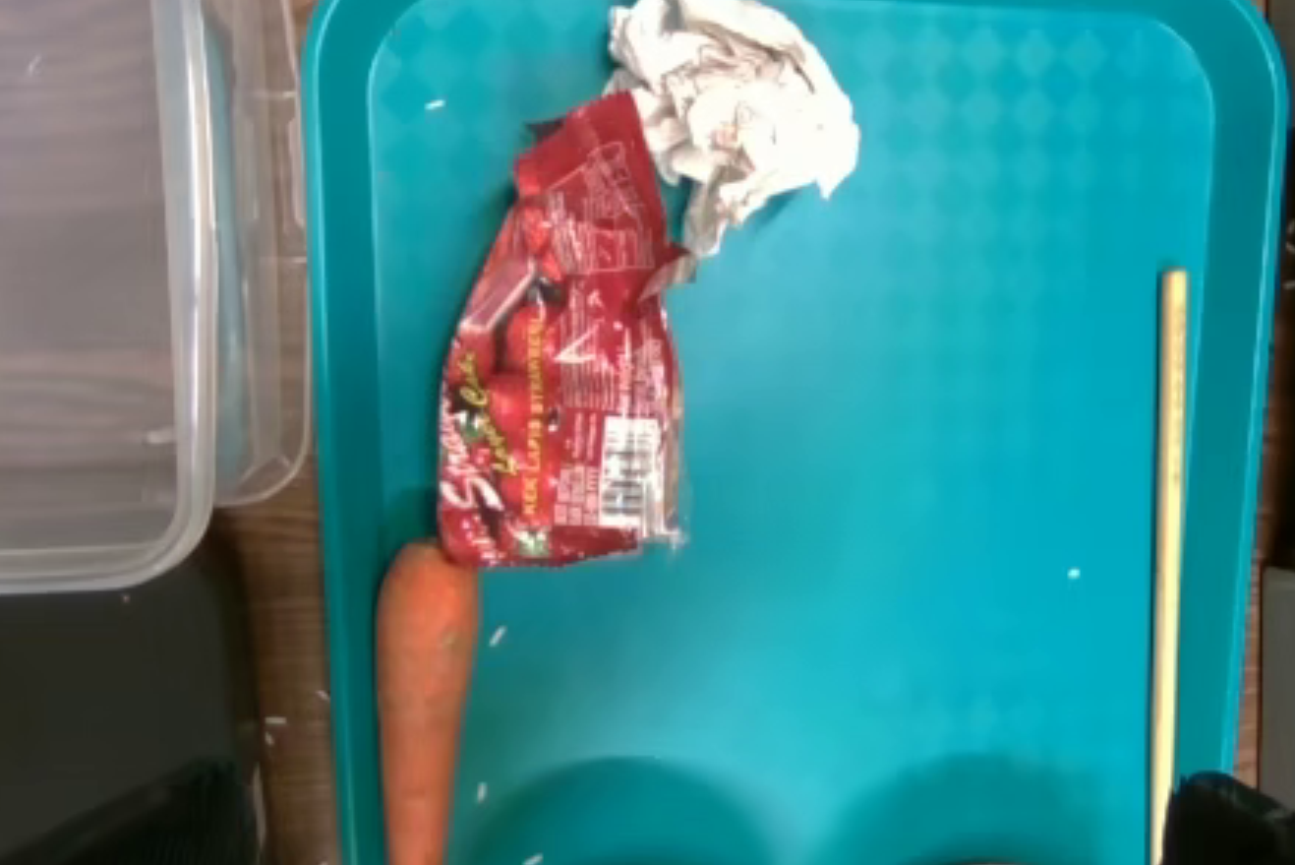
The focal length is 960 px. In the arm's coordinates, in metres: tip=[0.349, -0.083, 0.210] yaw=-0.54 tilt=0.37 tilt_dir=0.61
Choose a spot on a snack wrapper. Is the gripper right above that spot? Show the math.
Snack wrapper: pixel (561, 391)
Where the gripper would land: (606, 504)
Gap right in the image ≈ -0.013 m
Gap up in the image ≈ 0.034 m
Image right, in the arm's axes = (cos(yaw), sin(yaw)) = (cos(-0.54), sin(-0.54)) = (0.858, -0.514)
Image up, in the arm's axes = (-sin(yaw), cos(yaw)) = (0.514, 0.858)
Move = gap right × image right + gap up × image up = -0.013 × (0.858, -0.514) + 0.034 × (0.514, 0.858) = (0.006, 0.036) m
New position = tip + move = (0.349, -0.083) + (0.006, 0.036) = (0.355, -0.047) m
Distance to move = √(0.006² + 0.036²) = 0.036 m
Lined up (within 0.02 m)? 0.036 ≥ 0.02, so no
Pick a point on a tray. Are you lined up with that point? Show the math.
Tray: pixel (803, 712)
Where the gripper would land: (606, 504)
Gap right in the image ≈ 0.068 m
Gap up in the image ≈ -0.076 m
Image right, in the arm's axes = (cos(yaw), sin(yaw)) = (cos(-0.54), sin(-0.54)) = (0.858, -0.514)
Image up, in the arm's axes = (-sin(yaw), cos(yaw)) = (0.514, 0.858)
Move = gap right × image right + gap up × image up = 0.068 × (0.858, -0.514) + (-0.076) × (0.514, 0.858) = (0.019, -0.100) m
New position = tip + move = (0.349, -0.083) + (0.019, -0.100) = (0.368, -0.183) m
Distance to move = √(0.019² + (-0.100)²) = 0.102 m
Lined up (within 0.02 m)? 0.102 ≥ 0.02, so no
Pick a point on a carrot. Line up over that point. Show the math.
Carrot: pixel (429, 588)
Where the gripper would land: (606, 504)
Gap right in the image ≈ -0.052 m
Gap up in the image ≈ -0.023 m
Image right, in the arm's axes = (cos(yaw), sin(yaw)) = (cos(-0.54), sin(-0.54)) = (0.858, -0.514)
Image up, in the arm's axes = (-sin(yaw), cos(yaw)) = (0.514, 0.858)
Move = gap right × image right + gap up × image up = -0.052 × (0.858, -0.514) + (-0.023) × (0.514, 0.858) = (-0.056, 0.007) m
New position = tip + move = (0.349, -0.083) + (-0.056, 0.007) = (0.293, -0.076) m
Distance to move = √((-0.056)² + 0.007²) = 0.056 m
Lined up already (within 0.02 m)? 0.056 ≥ 0.02, so no
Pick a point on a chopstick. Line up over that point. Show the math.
Chopstick: pixel (1169, 500)
Where the gripper would land: (606, 504)
Gap right in the image ≈ 0.196 m
Gap up in the image ≈ -0.005 m
Image right, in the arm's axes = (cos(yaw), sin(yaw)) = (cos(-0.54), sin(-0.54)) = (0.858, -0.514)
Image up, in the arm's axes = (-sin(yaw), cos(yaw)) = (0.514, 0.858)
Move = gap right × image right + gap up × image up = 0.196 × (0.858, -0.514) + (-0.005) × (0.514, 0.858) = (0.166, -0.105) m
New position = tip + move = (0.349, -0.083) + (0.166, -0.105) = (0.515, -0.188) m
Distance to move = √(0.166² + (-0.105)²) = 0.196 m
Lined up already (within 0.02 m)? 0.196 ≥ 0.02, so no
